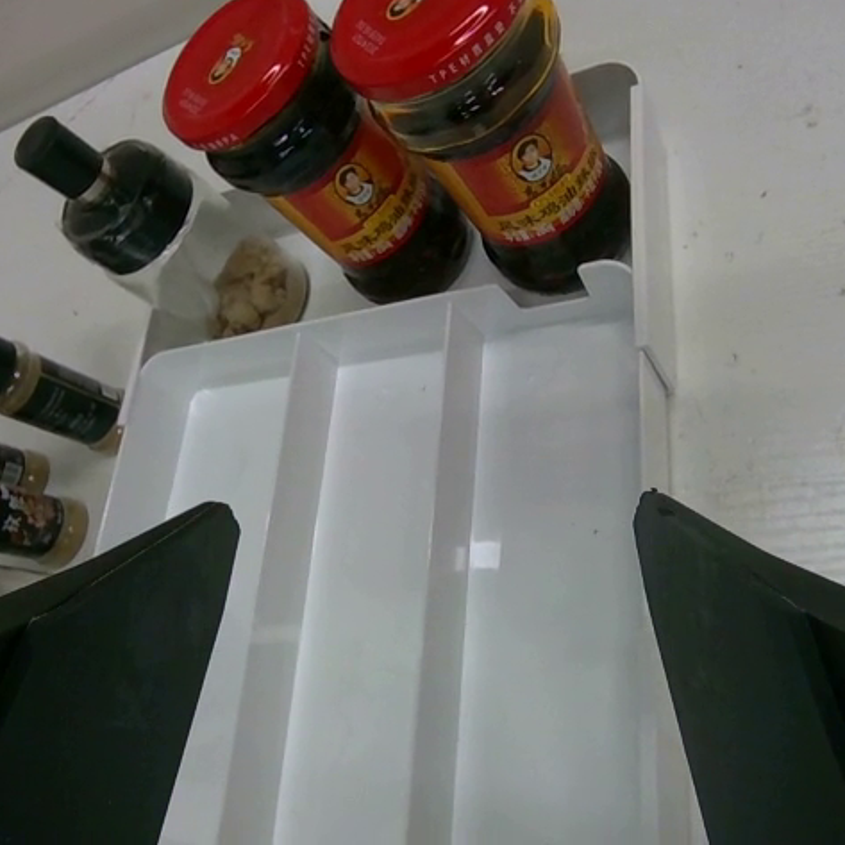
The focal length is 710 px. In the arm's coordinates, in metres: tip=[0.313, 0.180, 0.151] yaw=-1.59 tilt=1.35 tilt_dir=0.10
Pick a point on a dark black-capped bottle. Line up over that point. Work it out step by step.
Dark black-capped bottle: at (124, 200)
Where the gripper would land: (613, 612)
Error right in the picture ≈ -0.160 m
Error up in the picture ≈ 0.169 m
Picture right, in the arm's axes = (cos(yaw), sin(yaw)) = (cos(-1.59), sin(-1.59)) = (-0.019, -1.000)
Picture up, in the arm's axes = (-sin(yaw), cos(yaw)) = (1.000, -0.019)
Move = error right × picture right + error up × picture up = -0.160 × (-0.019, -1.000) + 0.169 × (1.000, -0.019) = (0.172, 0.157) m
Goal = tip + move = (0.313, 0.180) + (0.172, 0.157) = (0.485, 0.337) m
Distance to move = √(0.172² + 0.157²) = 0.233 m
Lined up before moving (within 0.02 m)? 0.233 ≥ 0.02, so no
